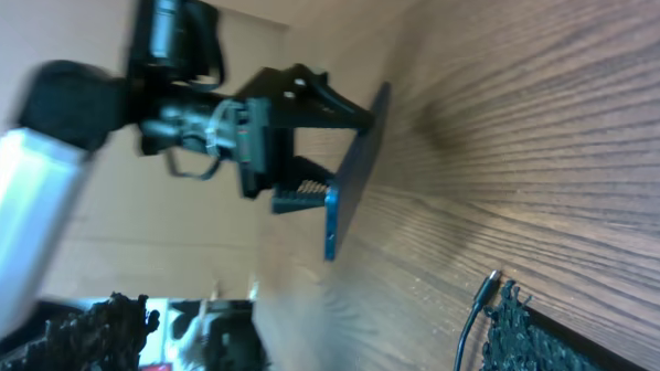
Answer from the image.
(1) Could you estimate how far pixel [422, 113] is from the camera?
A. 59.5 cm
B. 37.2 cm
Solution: B
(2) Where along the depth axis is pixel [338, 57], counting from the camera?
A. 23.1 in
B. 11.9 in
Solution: A
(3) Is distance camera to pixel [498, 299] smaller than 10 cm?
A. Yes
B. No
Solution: B
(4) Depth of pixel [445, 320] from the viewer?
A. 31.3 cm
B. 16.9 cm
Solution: A
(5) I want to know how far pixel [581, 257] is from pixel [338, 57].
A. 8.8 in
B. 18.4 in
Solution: B
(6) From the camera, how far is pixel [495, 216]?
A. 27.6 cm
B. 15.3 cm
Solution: A
